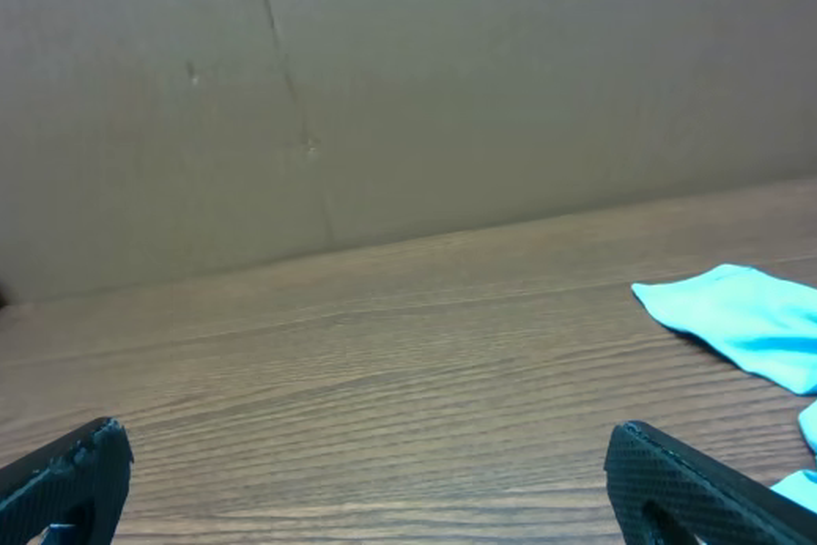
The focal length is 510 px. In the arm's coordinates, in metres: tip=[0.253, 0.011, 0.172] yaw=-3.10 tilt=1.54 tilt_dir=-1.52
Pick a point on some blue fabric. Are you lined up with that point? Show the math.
Blue fabric: at (792, 331)
Going straight down, the gripper lands: below the image
Offset right in the image ≈ 0.251 m
Offset up in the image ≈ 0.213 m
Image right, in the arm's axes = (cos(yaw), sin(yaw)) = (cos(-3.10), sin(-3.10)) = (-0.999, -0.042)
Image up, in the arm's axes = (-sin(yaw), cos(yaw)) = (0.042, -0.999)
Move = offset right · image right + offset up · image up = 0.251 · (-0.999, -0.042) + 0.213 · (0.042, -0.999) = (-0.242, -0.223) m
Goal = tip + move = (0.253, 0.011) + (-0.242, -0.223) = (0.011, -0.212) m
Length of the move = √((-0.242)² + (-0.223)²) = 0.329 m
Lined up (within 0.02 m)? 0.329 ≥ 0.02, so no
